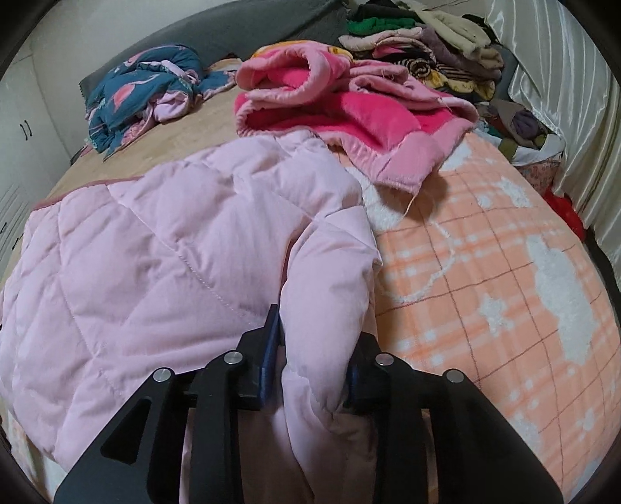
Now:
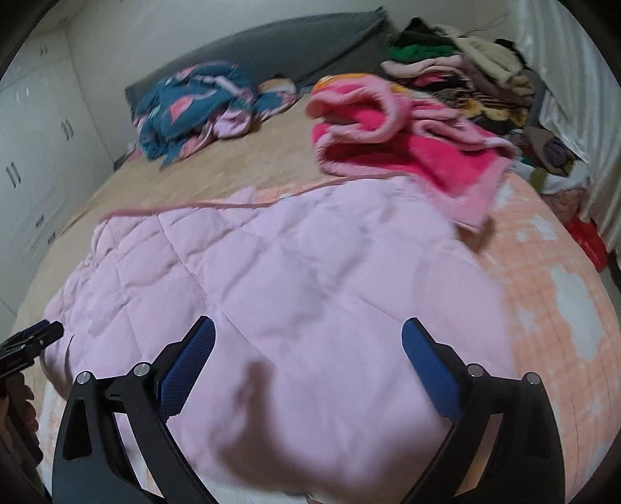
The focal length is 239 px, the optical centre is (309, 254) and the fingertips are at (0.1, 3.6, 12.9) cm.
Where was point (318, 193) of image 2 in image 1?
[197, 155]
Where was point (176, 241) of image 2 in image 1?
[61, 222]
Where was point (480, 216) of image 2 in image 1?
[420, 172]
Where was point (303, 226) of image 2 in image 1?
[162, 189]
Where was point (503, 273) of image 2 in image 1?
[459, 247]
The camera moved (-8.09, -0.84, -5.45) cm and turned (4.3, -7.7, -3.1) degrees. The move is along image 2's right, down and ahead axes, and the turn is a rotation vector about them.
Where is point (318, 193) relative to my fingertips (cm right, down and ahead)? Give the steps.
Same point in image 1: (197, 155)
Lens distortion: too large to triangulate
Depth by eye ≈ 25.0 cm
Right of the camera ≈ 1.1 cm
Down from the camera ≈ -6.5 cm
Offset = (right, down, depth) - fingertips = (1.1, -6.5, 25.0) - (0.1, 3.6, 12.9) = (1.0, -10.1, 12.1) cm
Between the fingers? no
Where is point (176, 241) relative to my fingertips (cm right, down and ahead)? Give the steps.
Same point in image 1: (61, 222)
Lens distortion: too large to triangulate
Depth by eye ≈ 22.6 cm
Right of the camera ≈ -14.2 cm
Down from the camera ≈ -1.4 cm
Offset = (right, down, depth) - fingertips = (-14.2, -1.4, 22.6) - (0.1, 3.6, 12.9) = (-14.3, -5.0, 9.7) cm
Between the fingers? no
